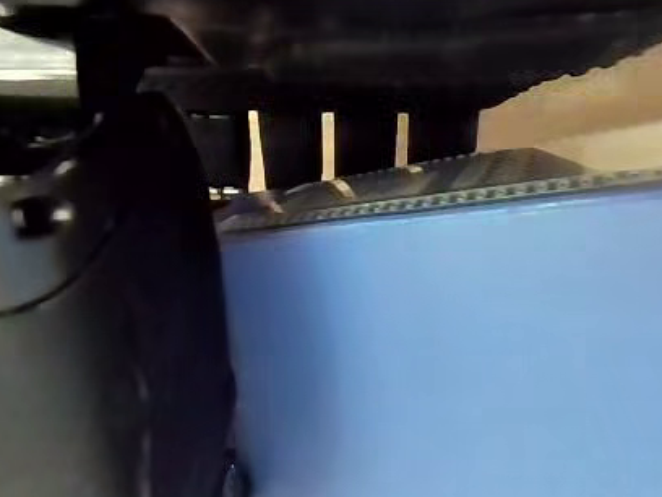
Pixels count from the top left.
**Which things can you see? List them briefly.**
Dark gripper-like parts, a blue surface, a dark patterned strip, a tan background

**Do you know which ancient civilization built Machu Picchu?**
The Inca

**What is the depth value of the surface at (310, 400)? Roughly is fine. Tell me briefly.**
About 3 inches.

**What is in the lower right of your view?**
It is a smooth, light blue surface with a straight upper edge, though I can't tell what object it belongs to.

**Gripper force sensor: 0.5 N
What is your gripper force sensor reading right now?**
My gripper force sensor reads 0.5 N.

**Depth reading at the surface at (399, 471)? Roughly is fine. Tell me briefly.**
The surface at (399, 471) sits about 4 inches away.

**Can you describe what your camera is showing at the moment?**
It is a blurry close-up of dark parts along the top and left, with a flat blue surface filling the lower right and a patch of tan behind.

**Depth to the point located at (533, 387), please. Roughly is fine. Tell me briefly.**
3 inches from the camera.

